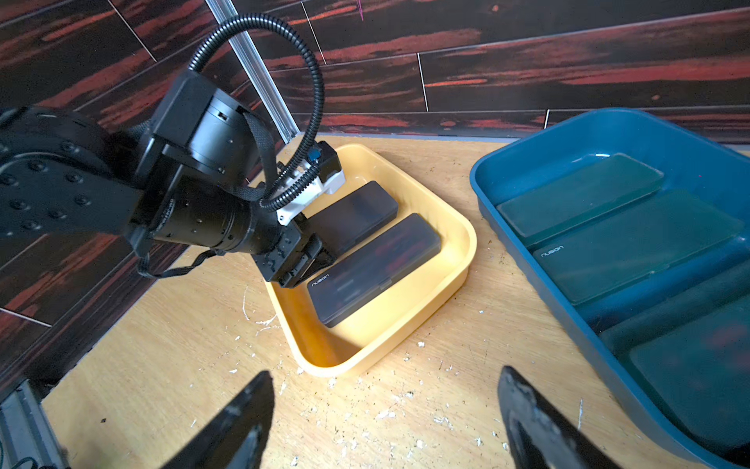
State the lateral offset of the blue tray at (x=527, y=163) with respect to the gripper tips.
right 217 mm
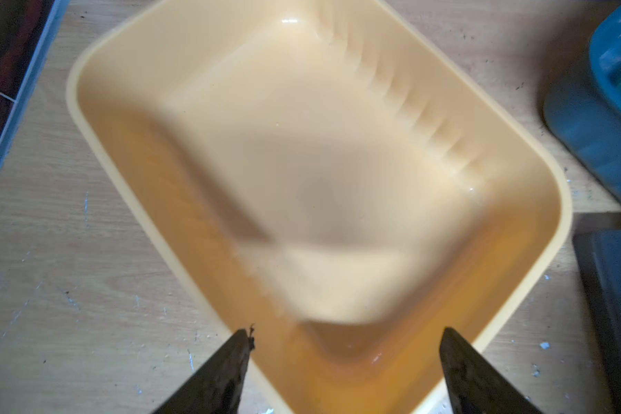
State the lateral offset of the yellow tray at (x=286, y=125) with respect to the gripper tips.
left 54 mm
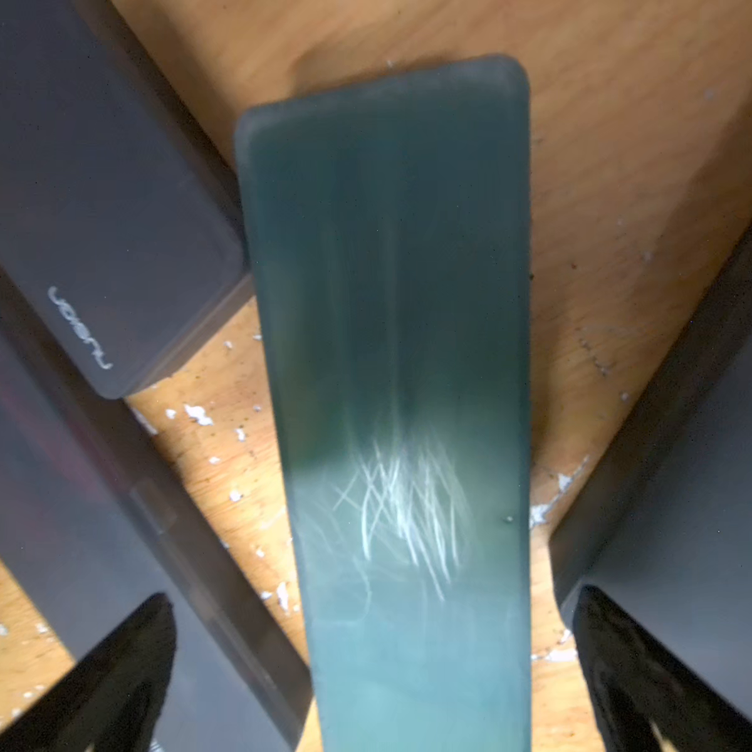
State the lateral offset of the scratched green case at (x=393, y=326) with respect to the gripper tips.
right 2 mm
